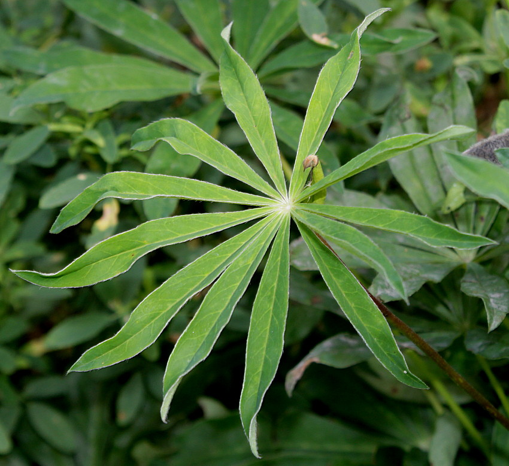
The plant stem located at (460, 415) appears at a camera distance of 20.2 cm.
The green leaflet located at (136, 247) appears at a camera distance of 16.3 cm.
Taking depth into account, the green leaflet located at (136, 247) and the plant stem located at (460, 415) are 10.0 cm apart.
